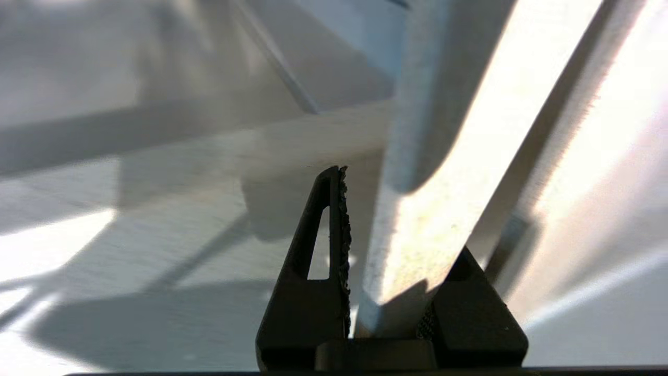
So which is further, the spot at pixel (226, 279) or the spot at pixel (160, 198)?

The spot at pixel (226, 279)

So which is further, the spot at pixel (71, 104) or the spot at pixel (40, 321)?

The spot at pixel (71, 104)

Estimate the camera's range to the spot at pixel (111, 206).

138 mm

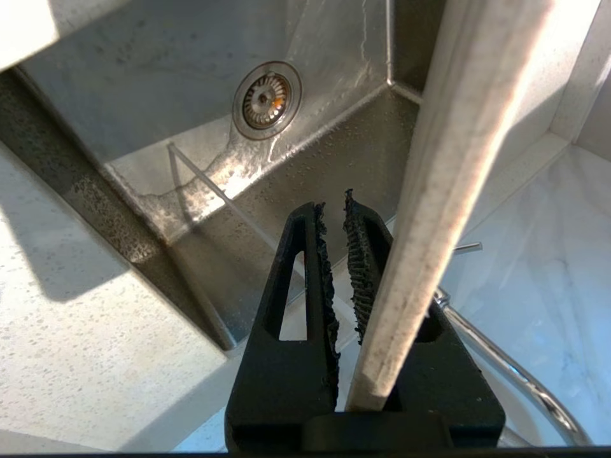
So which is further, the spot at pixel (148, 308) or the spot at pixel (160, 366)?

The spot at pixel (160, 366)

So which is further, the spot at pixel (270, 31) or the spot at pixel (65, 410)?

The spot at pixel (270, 31)

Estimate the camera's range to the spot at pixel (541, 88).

607 mm

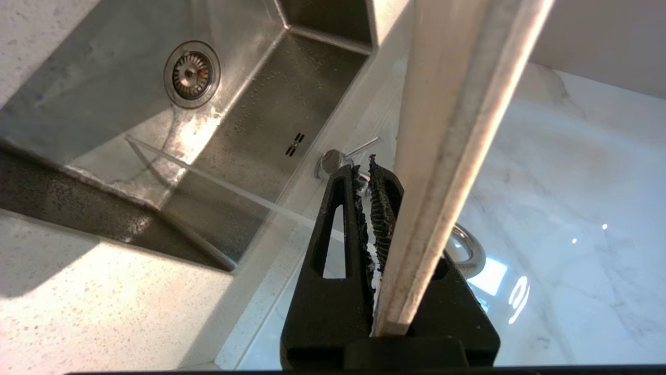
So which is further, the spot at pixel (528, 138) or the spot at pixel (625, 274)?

The spot at pixel (528, 138)

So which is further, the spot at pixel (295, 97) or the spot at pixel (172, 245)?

The spot at pixel (295, 97)

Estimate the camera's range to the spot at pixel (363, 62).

673 mm

